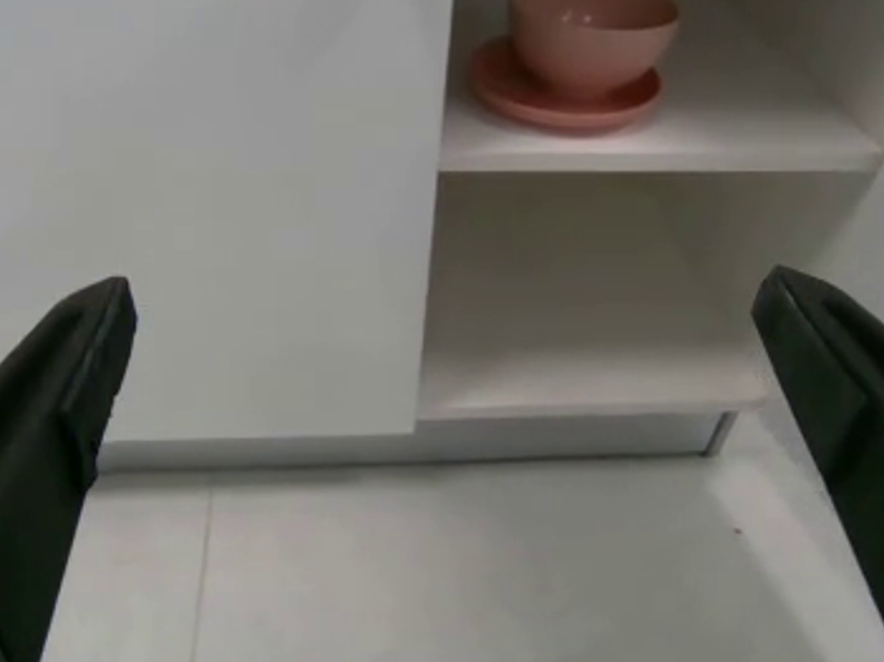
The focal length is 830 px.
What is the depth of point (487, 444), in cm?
90.0
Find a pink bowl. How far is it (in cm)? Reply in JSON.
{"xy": [593, 49], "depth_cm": 64.9}
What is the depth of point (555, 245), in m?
0.987
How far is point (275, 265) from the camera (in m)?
0.662
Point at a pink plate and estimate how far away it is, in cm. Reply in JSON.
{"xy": [510, 91], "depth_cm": 68.0}
